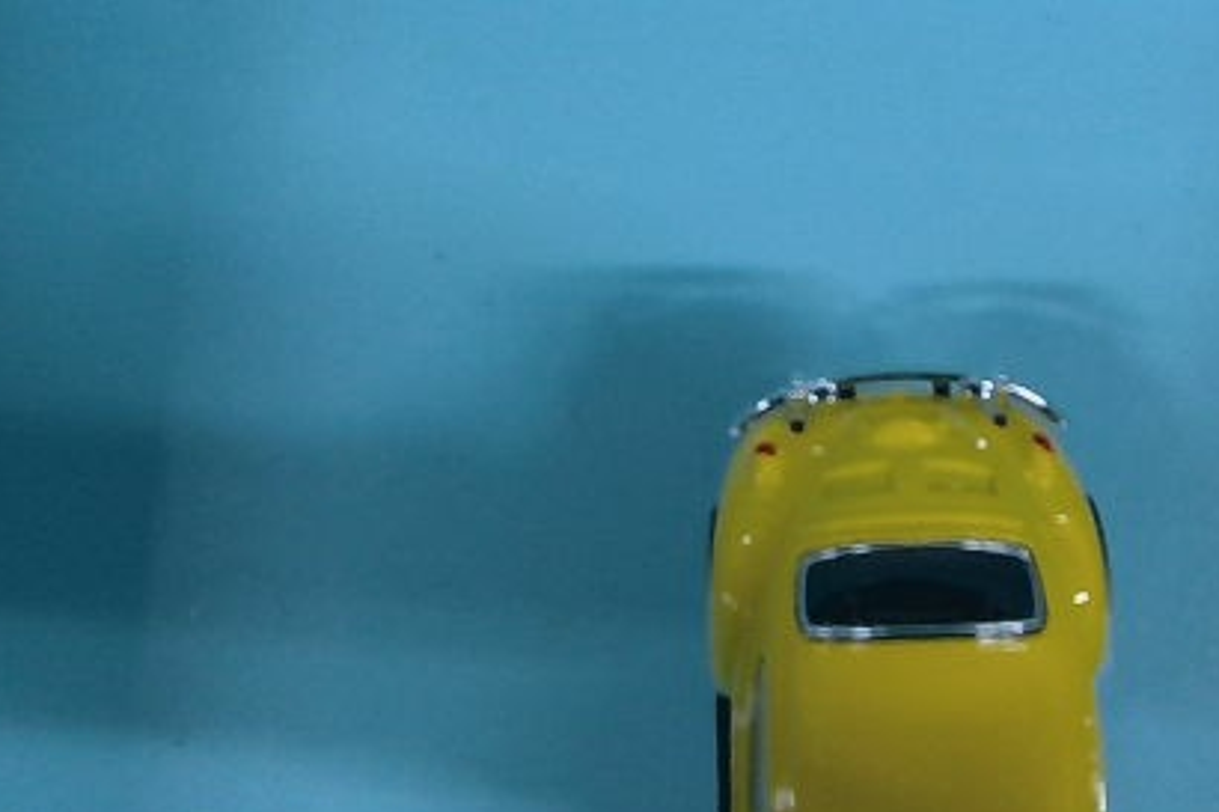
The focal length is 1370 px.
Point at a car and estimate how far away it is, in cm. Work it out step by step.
Location: (911, 587)
Edge pixels: (715, 684), (1095, 684)
Apparent span = 1095 - 715 = 380 px
Actual span ~ 4.0 cm
Depth = focal length * actual span / apparent span = 1370 * 4.0 / 380 = 14.4 cm
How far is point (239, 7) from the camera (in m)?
0.209
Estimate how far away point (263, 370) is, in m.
0.208
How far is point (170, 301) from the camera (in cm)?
20.8
